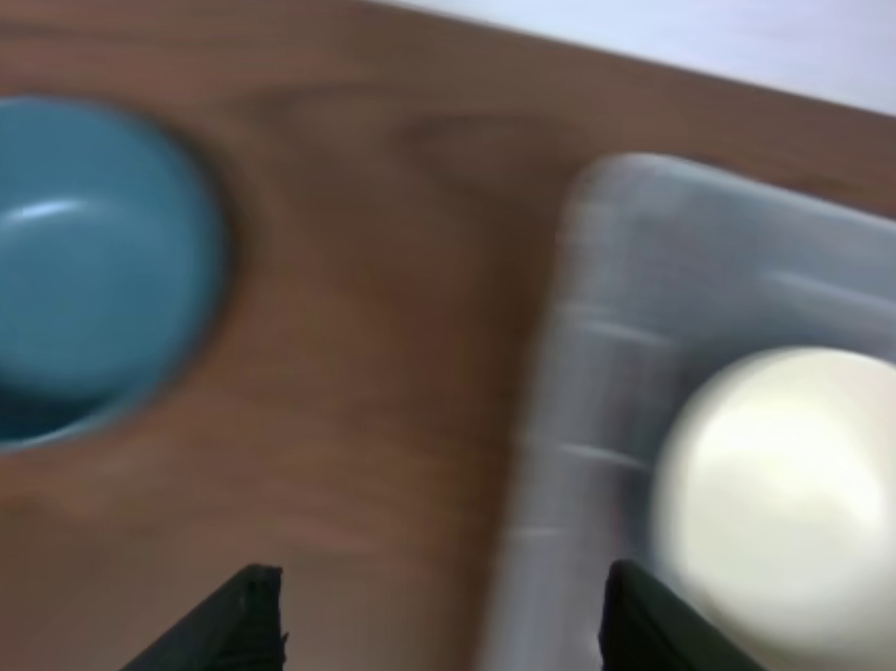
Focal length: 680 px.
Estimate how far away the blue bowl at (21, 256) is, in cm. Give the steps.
True size ≈ 16.5 cm
Edges: (19, 98), (19, 445)
Size in pixels = 445 − 98 = 347 px
Distance = focal length × true size ÷ size in pixels = 680 × 16.5 ÷ 347 = 32.3 cm
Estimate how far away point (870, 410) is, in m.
0.311
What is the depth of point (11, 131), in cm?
32.6
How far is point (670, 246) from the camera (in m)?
0.298
